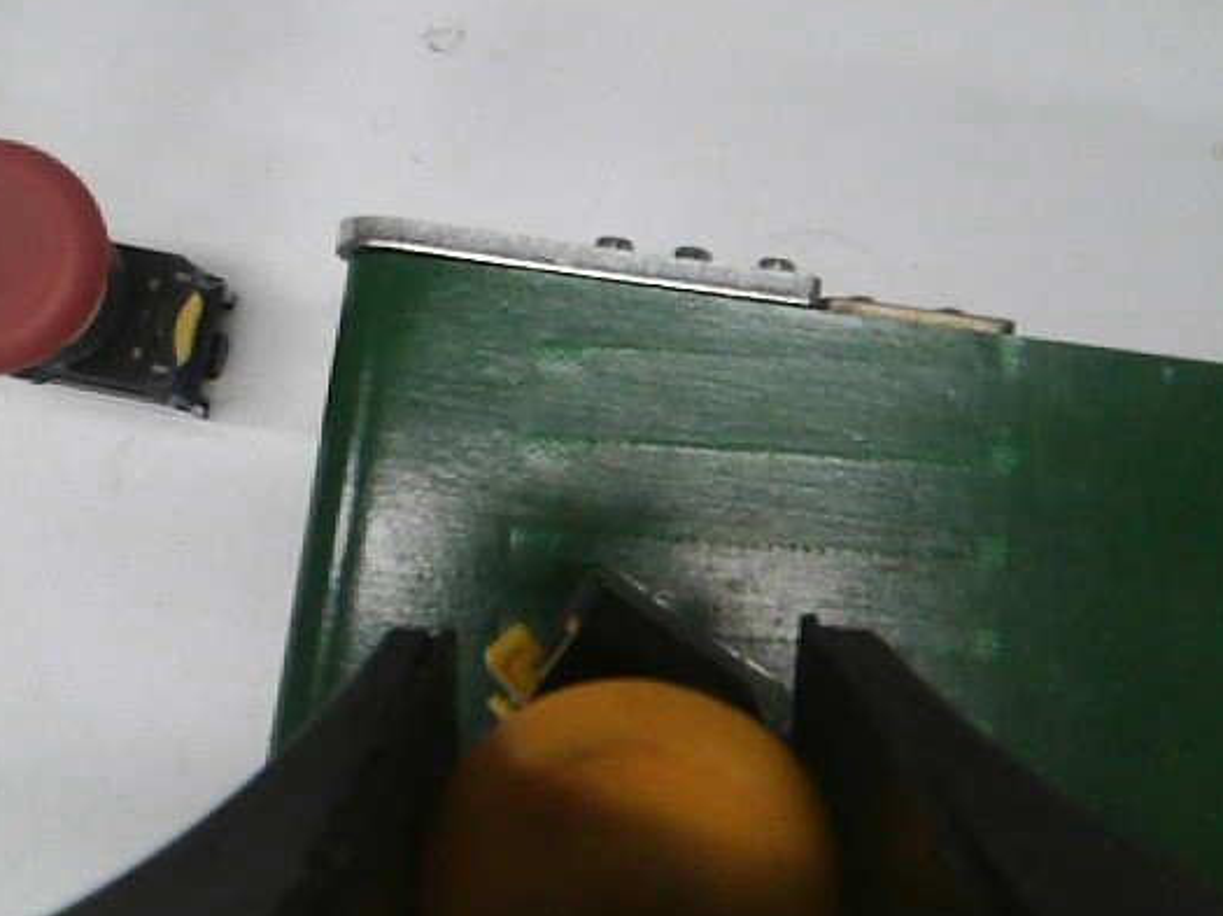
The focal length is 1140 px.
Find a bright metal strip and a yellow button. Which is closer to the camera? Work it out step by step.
Bright metal strip: pixel (574, 259), depth: about 18.8 cm
Yellow button: pixel (634, 868), depth: about 10.1 cm
Compare the depths: 10.1 < 18.8
Closer: yellow button
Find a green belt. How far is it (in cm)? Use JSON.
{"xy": [809, 518], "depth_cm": 18.6}
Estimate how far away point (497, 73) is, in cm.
26.5
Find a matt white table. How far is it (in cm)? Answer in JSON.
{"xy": [809, 80], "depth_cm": 26.7}
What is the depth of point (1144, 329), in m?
0.262
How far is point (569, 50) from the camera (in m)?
0.266
